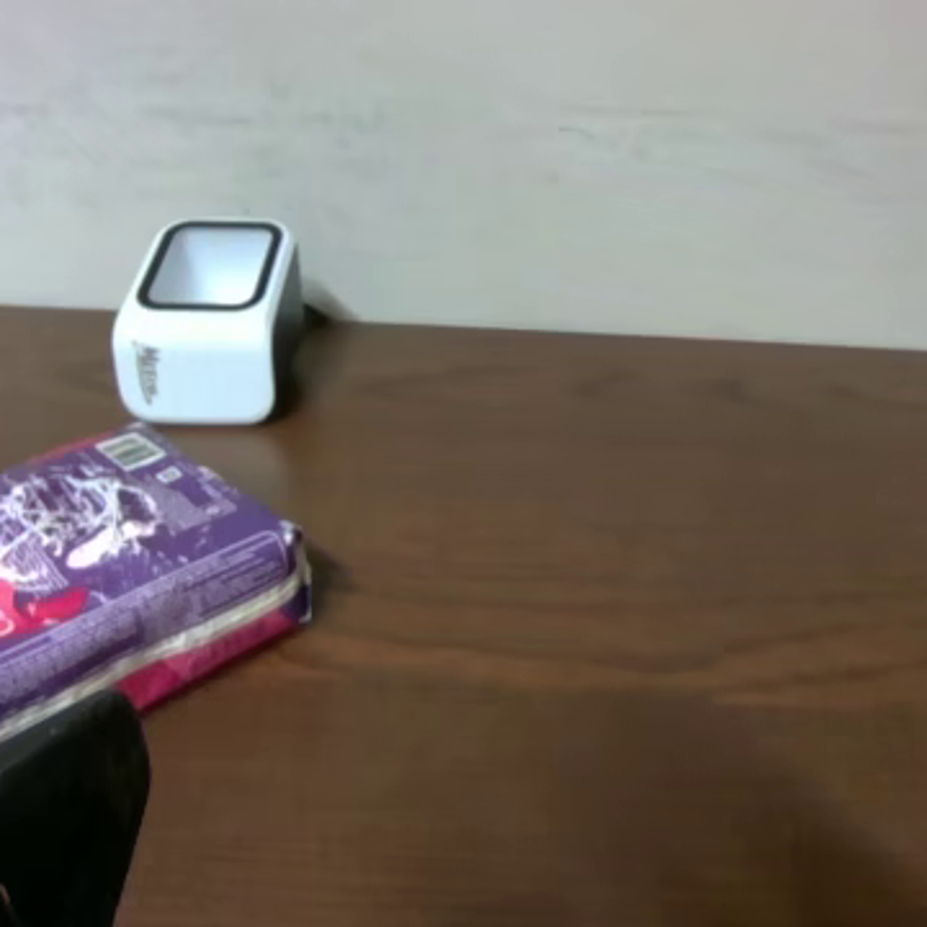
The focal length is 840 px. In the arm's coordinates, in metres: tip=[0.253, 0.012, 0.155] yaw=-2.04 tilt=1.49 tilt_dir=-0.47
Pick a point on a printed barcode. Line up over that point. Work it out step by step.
Printed barcode: pixel (132, 451)
Spot straight below the gripper: below the image
Error right in the image ≈ -0.178 m
Error up in the image ≈ 0.240 m
Image right, in the arm's axes = (cos(yaw), sin(yaw)) = (cos(-2.04), sin(-2.04)) = (-0.452, -0.892)
Image up, in the arm's axes = (-sin(yaw), cos(yaw)) = (0.892, -0.452)
Move = error right × image right + error up × image up = -0.178 × (-0.452, -0.892) + 0.240 × (0.892, -0.452) = (0.295, 0.050) m
Goal = tip + move = (0.253, 0.012) + (0.295, 0.050) = (0.548, 0.062) m
Distance to move = √(0.295² + 0.050²) = 0.299 m
Already lined up (within 0.02 m)? 0.299 ≥ 0.02, so no
